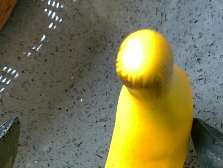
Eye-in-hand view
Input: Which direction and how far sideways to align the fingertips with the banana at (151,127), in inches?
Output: 0.6 inches to the right, more or less.
